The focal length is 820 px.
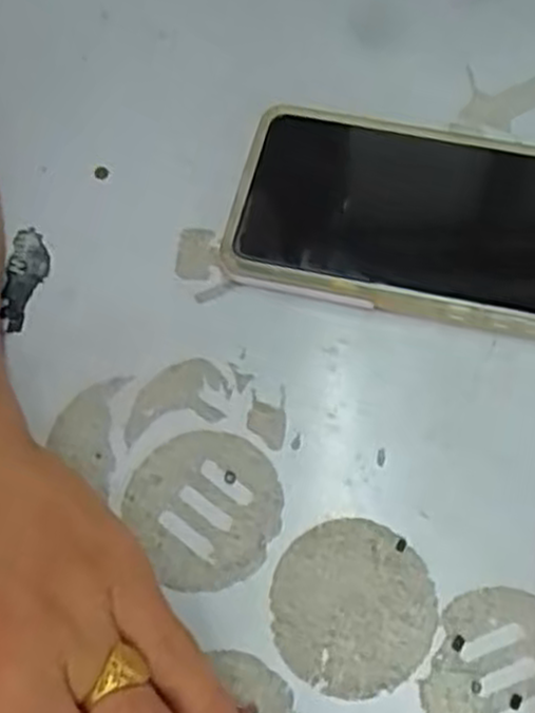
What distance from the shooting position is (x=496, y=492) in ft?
0.926

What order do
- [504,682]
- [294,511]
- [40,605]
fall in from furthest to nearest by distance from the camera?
[294,511] → [504,682] → [40,605]

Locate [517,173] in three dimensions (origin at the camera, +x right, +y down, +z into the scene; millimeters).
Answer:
(103, -75, 328)

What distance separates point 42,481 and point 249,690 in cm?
9.2

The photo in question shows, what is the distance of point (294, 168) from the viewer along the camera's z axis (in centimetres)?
33.3

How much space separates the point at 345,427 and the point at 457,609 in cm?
7.1

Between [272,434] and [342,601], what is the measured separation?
62 millimetres

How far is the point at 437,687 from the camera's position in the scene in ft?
0.859

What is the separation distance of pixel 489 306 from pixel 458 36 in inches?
5.87

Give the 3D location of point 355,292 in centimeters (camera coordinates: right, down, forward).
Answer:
(3.3, -2.4, 30.8)

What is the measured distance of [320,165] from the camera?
1.093 feet

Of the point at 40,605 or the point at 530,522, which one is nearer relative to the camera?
the point at 40,605

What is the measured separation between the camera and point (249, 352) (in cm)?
30.9

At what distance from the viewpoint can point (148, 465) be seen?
29.6 centimetres

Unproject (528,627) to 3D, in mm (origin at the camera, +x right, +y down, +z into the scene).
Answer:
(85, 88, 267)

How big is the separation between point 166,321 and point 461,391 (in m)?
0.115

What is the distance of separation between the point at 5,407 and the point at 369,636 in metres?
0.140

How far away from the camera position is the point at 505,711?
10.14 inches

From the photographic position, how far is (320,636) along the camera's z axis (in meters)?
0.270

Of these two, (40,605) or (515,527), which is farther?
(515,527)

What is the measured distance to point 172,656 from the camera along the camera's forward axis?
0.244 m

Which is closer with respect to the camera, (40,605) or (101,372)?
(40,605)

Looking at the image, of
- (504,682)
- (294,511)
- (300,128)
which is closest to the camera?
(504,682)
